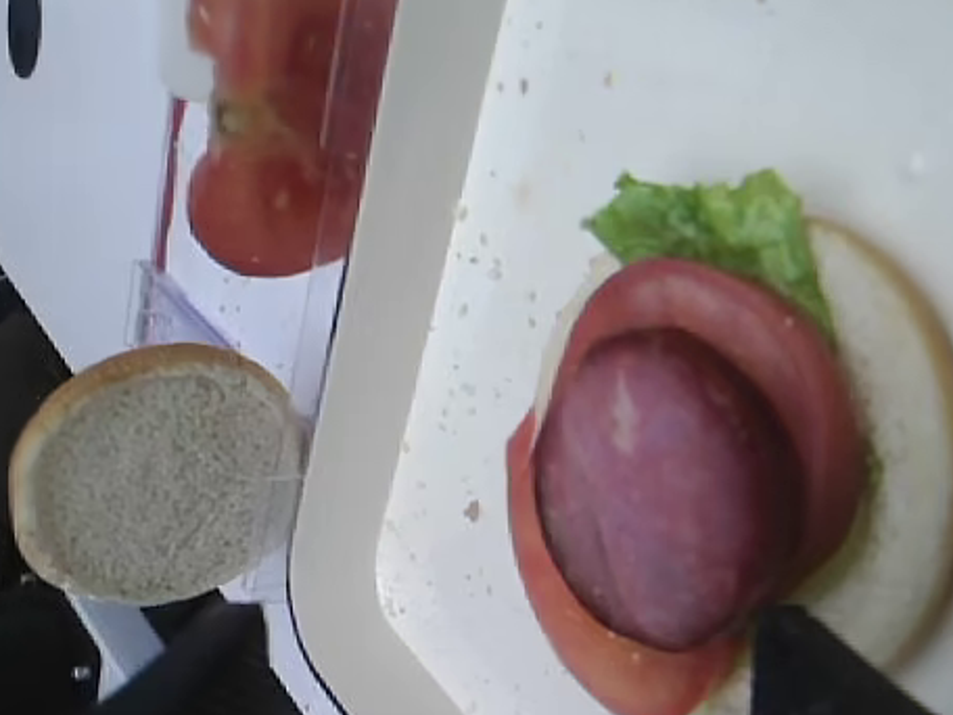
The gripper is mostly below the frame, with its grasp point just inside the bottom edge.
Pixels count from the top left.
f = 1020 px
range to the tray located at (x=947, y=86): 6.4 inches.
the tomato slice located at (x=648, y=684) distance (gripper tips): 3.2 inches.
the tray located at (x=947, y=86) offset left or right of the gripper: Right 2.7 inches.
Hand cam up/down from the tool axis for the tray located at (x=947, y=86): Up.
